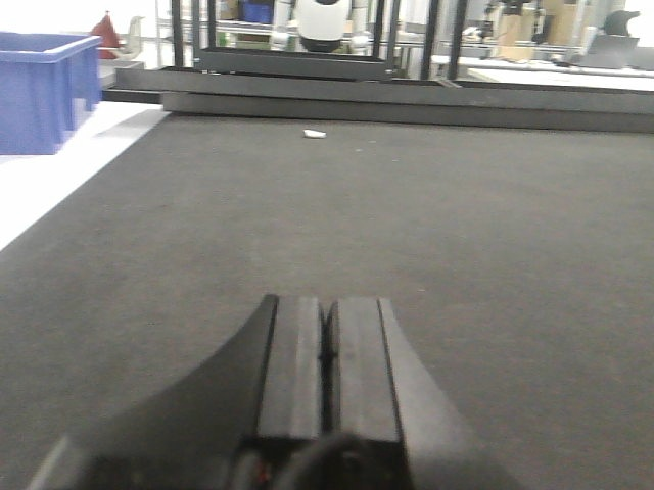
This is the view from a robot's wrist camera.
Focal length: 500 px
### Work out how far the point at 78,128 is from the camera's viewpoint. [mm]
about 1006 millimetres

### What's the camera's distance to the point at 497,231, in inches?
about 21.4 inches

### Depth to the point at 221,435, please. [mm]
about 67 millimetres

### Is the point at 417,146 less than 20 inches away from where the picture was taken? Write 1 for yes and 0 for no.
0

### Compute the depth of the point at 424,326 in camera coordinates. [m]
about 0.370 metres

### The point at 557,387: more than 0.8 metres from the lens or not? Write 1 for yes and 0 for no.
0

